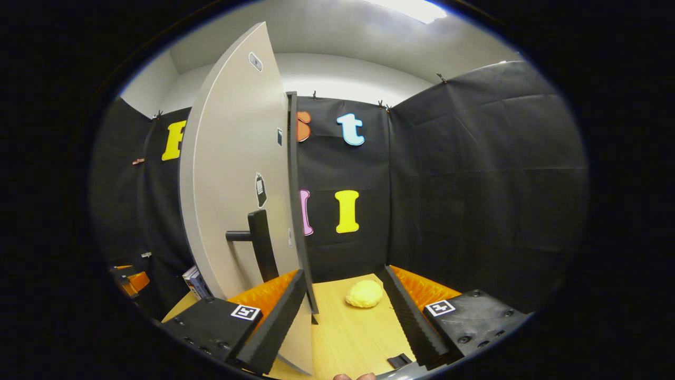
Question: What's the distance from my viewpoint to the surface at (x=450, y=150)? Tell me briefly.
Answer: In camera coordinates, the surface at (x=450, y=150) has a depth of 0.745 meters.

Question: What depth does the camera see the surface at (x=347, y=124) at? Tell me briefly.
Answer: From the viewpoint of this photo, the surface at (x=347, y=124) is 1.094 meters away.

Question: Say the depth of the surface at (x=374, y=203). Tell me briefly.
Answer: The range from the camera to the surface at (x=374, y=203) is 1.153 meters.

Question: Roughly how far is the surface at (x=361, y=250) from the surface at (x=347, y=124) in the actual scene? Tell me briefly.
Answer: Straight-line distance, the surface at (x=361, y=250) to the surface at (x=347, y=124): 1.010 meters.

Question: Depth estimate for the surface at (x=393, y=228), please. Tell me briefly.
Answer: Along the camera's viewing axis, the surface at (x=393, y=228) is 1.159 meters out.

